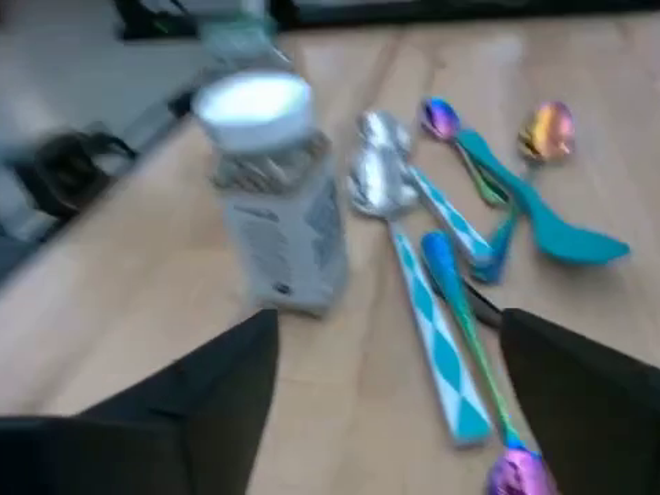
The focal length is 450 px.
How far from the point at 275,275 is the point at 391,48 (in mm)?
419

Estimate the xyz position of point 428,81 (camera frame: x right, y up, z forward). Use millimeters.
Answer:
(98, 164, 436)

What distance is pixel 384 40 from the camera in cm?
55.9

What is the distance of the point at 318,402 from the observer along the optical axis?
18.8cm

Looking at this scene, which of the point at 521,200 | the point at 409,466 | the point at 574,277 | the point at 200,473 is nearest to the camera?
the point at 200,473

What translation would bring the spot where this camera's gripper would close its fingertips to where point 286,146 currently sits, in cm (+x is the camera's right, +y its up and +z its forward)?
(-3.1, 5.7, 5.8)

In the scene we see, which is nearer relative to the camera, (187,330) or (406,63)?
(187,330)

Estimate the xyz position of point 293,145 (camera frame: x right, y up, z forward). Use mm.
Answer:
(-14, 39, 168)

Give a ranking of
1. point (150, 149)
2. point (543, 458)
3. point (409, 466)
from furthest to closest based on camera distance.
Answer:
point (150, 149), point (409, 466), point (543, 458)

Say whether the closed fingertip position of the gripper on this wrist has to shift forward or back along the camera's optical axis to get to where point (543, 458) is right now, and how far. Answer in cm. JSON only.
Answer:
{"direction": "back", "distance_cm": 2.3}

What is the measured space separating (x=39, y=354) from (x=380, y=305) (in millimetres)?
177

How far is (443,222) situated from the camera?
0.254 metres

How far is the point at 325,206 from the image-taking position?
0.196 m

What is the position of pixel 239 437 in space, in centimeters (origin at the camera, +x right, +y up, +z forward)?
(-1.6, -3.4, 8.0)

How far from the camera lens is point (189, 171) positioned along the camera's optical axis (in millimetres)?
361

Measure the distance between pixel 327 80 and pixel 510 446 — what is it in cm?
40.9

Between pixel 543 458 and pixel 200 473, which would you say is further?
pixel 543 458

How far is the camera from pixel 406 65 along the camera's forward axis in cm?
48.1

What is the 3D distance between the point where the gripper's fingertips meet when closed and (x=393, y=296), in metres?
0.120

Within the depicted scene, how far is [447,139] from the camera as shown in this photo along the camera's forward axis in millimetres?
339

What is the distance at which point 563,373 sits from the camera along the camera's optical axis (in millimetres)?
78

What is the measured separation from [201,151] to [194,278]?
0.541 feet

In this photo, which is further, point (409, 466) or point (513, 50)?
point (513, 50)

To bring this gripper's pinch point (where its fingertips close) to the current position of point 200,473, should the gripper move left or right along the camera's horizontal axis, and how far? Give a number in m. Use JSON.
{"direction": "left", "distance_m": 0.033}

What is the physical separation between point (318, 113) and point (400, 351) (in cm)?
27.7

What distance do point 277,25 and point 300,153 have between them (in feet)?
1.770

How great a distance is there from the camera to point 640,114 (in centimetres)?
33.3
